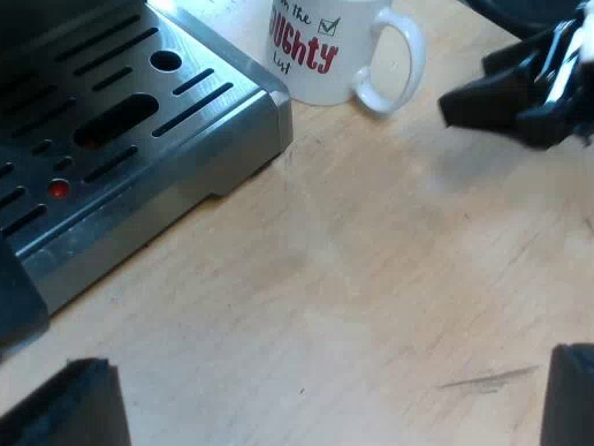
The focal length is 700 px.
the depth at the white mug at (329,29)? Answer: The white mug at (329,29) sits about 18.1 in away.
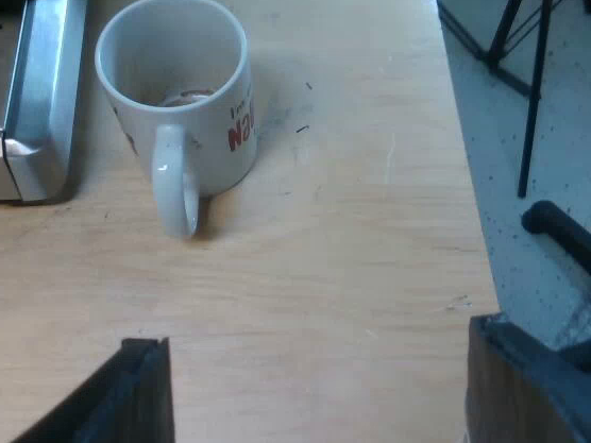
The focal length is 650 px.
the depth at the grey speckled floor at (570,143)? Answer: The grey speckled floor at (570,143) sits about 52.7 in away.
